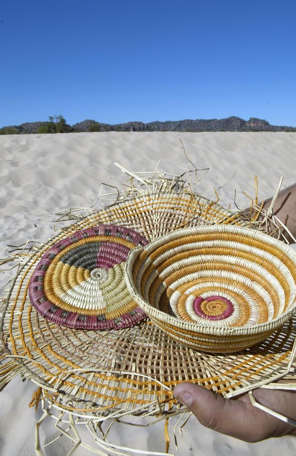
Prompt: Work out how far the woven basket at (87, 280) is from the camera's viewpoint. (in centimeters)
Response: About 65.4 cm

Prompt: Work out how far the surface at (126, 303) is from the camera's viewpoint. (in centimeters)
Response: About 61.3 cm

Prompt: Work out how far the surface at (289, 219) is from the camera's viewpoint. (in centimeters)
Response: About 78.0 cm

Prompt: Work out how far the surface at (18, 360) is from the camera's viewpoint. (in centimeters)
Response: About 55.2 cm

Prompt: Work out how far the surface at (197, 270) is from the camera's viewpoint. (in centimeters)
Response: About 71.7 cm

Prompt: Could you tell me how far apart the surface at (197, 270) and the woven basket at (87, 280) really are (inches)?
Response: About 7.2 in

